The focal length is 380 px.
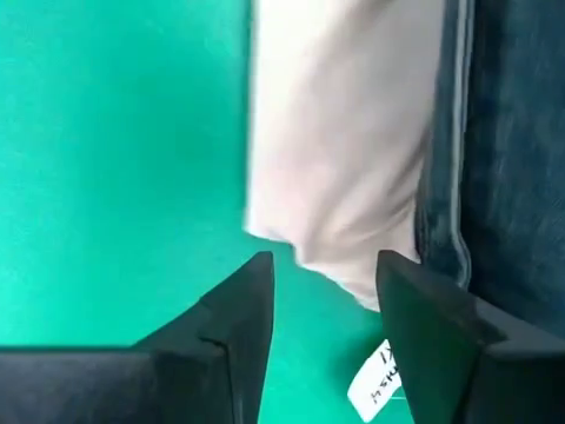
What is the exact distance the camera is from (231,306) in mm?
72

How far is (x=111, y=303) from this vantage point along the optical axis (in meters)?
0.160

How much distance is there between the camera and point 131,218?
151mm

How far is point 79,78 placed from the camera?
0.134m

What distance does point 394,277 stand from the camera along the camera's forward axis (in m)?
0.093

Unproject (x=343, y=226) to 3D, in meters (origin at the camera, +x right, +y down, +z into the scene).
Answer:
(0.026, 0.006, 0.161)

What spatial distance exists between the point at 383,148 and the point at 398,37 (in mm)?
42

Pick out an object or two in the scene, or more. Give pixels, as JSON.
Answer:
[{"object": "white tag", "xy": [376, 377]}]

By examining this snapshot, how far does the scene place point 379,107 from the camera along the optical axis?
150 millimetres

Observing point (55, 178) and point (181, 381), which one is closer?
point (181, 381)

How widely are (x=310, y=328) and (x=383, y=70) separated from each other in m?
0.118

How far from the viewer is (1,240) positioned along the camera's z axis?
146mm

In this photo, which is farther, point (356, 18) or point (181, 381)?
point (356, 18)

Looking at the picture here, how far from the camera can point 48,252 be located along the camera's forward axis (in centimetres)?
15.0

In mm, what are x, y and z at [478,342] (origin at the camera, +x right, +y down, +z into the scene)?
(31, 21, 59)

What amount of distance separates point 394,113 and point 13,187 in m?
0.147

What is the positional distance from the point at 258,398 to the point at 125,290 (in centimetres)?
9.5

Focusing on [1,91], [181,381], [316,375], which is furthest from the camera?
[316,375]
